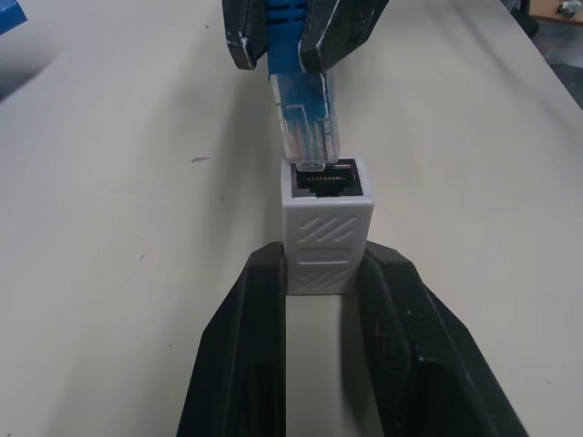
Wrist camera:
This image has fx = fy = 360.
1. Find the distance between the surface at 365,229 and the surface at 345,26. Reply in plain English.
The real-world distance between the surface at 365,229 and the surface at 345,26 is approximately 42 mm.
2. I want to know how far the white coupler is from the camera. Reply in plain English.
The distance between the lens and the white coupler is 82 mm.
